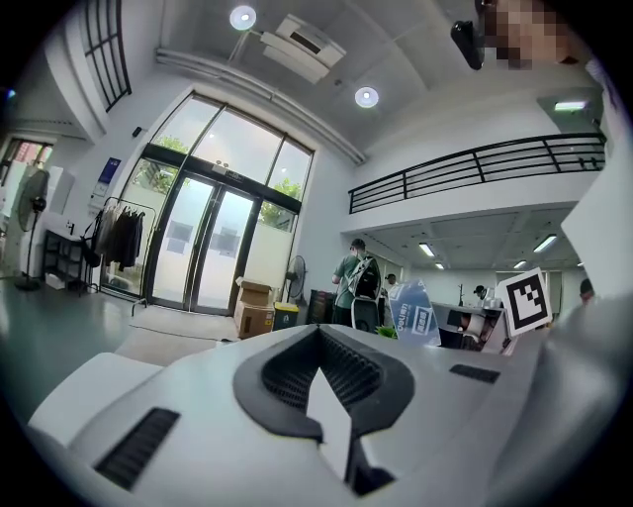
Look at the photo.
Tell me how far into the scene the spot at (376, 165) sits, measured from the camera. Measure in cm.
346.2 cm.
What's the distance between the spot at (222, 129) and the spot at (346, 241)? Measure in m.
3.888 m.
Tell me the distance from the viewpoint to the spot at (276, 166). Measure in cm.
305.7 cm.
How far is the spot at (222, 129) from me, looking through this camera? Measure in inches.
89.6 in.
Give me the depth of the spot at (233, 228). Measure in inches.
100.0 in.
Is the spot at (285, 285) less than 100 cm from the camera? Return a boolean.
False
